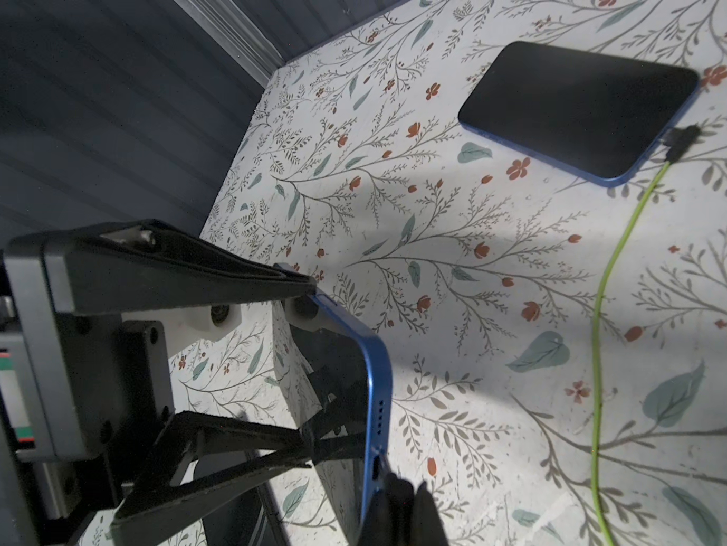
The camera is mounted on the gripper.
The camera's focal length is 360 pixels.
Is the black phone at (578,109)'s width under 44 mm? No
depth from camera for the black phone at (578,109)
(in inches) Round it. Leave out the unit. 9
